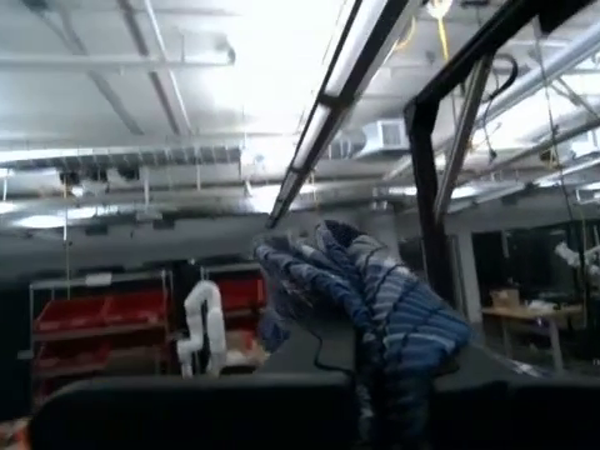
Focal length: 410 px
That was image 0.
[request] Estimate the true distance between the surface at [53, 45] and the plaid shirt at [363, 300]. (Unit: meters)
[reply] Somewhere around 3.10 m.
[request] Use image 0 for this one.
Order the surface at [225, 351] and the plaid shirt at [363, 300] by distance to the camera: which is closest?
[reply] Closer: the plaid shirt at [363, 300]
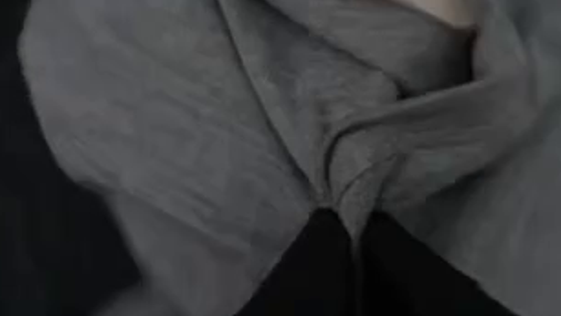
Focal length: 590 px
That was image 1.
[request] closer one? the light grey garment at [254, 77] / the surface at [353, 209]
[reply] The surface at [353, 209], it seems.
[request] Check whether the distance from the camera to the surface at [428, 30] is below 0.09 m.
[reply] no
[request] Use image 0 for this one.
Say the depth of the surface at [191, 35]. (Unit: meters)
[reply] 2.55 m, roughly.
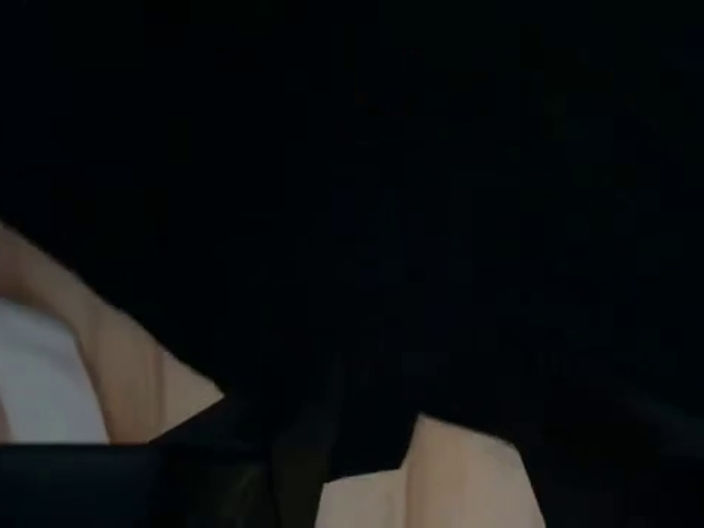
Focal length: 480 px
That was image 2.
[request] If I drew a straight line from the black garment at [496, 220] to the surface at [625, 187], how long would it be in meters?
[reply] Just about 0.09 m.
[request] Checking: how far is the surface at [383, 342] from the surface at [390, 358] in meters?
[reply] I get 0.01 m.
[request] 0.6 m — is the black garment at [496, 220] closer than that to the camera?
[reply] yes
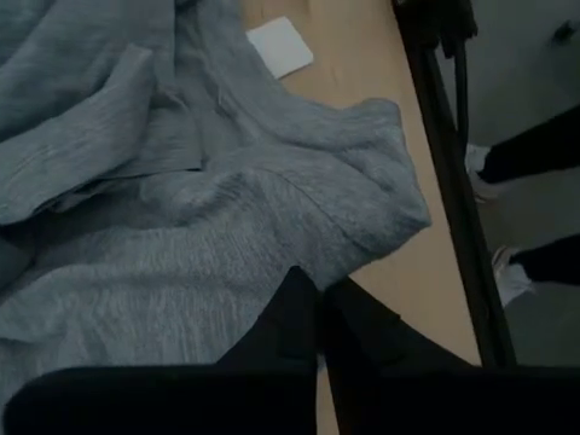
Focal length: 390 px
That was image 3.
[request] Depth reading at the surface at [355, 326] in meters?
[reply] It's 0.07 m away.
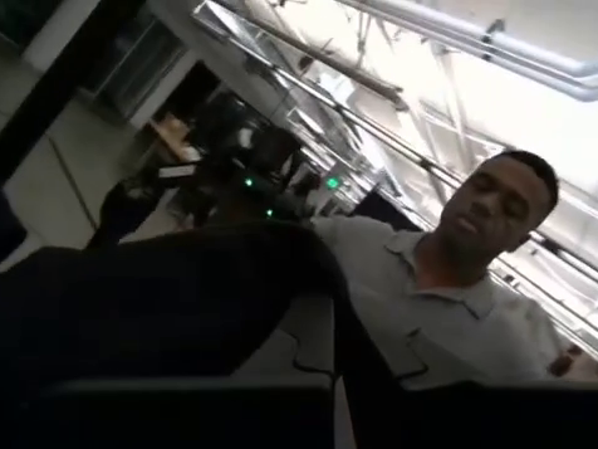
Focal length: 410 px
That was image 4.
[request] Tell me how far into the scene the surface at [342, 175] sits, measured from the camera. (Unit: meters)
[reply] The camera is 5.18 m from the surface at [342, 175].
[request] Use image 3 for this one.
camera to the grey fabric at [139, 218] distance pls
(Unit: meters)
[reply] 0.18 m or so.
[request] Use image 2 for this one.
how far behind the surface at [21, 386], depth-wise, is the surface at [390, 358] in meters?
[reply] by 0.05 m
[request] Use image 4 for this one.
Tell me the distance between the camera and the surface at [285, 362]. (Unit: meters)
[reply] About 0.06 m.
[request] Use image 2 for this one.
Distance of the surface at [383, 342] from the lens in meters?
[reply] The camera is 0.27 m from the surface at [383, 342].
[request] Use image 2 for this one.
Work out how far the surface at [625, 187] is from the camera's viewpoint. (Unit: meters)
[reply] About 0.29 m from the camera.
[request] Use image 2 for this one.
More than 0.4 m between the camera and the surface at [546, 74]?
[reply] no
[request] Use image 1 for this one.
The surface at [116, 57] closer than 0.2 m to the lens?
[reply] yes
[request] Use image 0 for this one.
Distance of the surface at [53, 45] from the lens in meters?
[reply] Roughly 2.57 m.
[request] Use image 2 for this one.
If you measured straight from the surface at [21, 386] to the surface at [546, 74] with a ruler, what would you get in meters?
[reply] Straight line: 0.31 m.
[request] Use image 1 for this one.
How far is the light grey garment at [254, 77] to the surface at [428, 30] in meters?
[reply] Straight line: 0.05 m.
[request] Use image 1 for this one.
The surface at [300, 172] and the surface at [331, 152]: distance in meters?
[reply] Approximately 0.02 m.
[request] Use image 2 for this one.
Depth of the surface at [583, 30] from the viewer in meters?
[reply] Roughly 0.27 m.
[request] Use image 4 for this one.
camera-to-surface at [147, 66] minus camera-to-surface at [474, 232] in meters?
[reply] Approximately 4.16 m.
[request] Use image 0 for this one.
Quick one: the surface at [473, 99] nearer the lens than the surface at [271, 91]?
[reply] yes
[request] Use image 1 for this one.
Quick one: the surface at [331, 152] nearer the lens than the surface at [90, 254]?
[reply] yes
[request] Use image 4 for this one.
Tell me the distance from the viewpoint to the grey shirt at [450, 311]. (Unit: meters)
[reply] The depth is 0.80 m.
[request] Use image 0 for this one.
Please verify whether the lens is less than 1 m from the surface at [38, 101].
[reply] no
